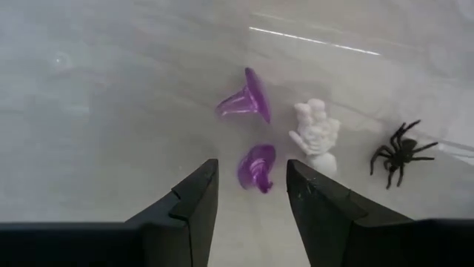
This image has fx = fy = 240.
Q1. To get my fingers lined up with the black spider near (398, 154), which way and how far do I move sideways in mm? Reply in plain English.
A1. 71 millimetres right to line up with the black spider near (398, 154).

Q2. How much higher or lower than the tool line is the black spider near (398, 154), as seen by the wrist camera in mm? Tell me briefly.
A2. Should be 3 millimetres up.

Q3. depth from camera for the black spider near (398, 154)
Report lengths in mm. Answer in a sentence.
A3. That's 119 millimetres.

